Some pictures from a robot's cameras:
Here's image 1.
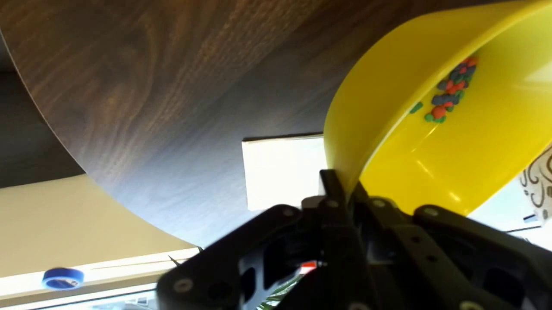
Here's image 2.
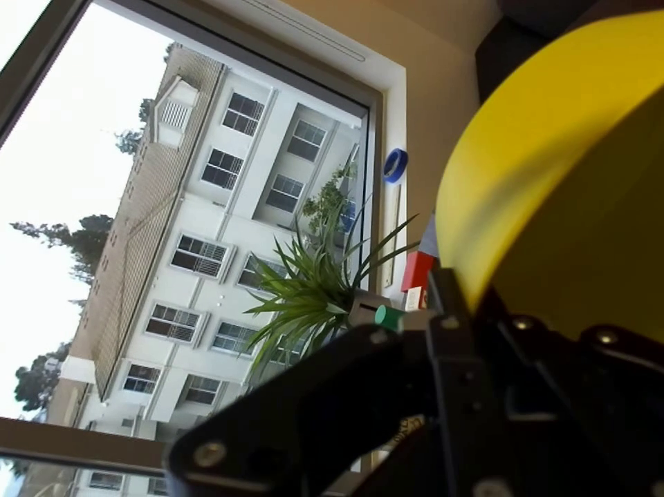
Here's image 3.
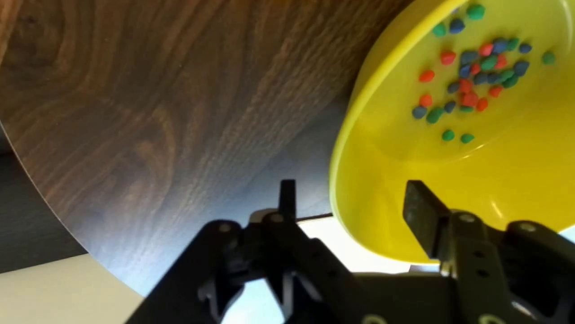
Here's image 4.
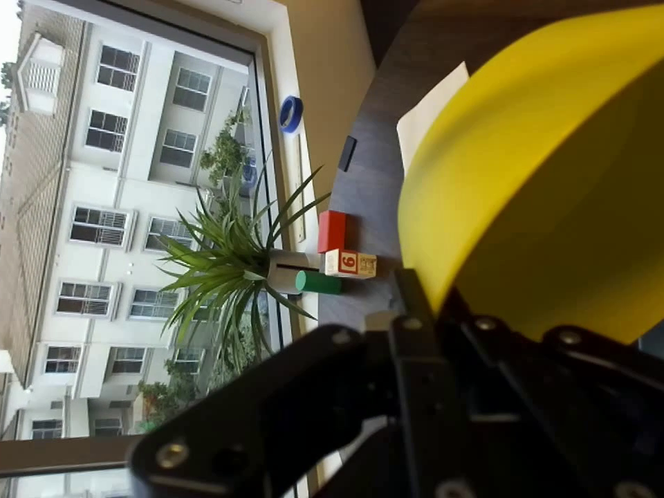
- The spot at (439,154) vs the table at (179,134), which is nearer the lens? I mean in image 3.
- The table at (179,134).
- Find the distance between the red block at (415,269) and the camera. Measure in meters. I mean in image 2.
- 0.72 m.
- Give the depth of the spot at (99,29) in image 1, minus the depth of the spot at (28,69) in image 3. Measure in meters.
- 0.04 m.
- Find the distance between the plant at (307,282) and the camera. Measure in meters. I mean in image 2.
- 1.08 m.
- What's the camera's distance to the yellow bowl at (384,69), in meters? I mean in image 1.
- 0.14 m.
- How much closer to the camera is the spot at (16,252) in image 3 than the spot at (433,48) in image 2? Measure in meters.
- 0.78 m.
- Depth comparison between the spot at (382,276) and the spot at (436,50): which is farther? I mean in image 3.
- The spot at (436,50).
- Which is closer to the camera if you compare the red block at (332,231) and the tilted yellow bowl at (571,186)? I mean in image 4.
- The tilted yellow bowl.
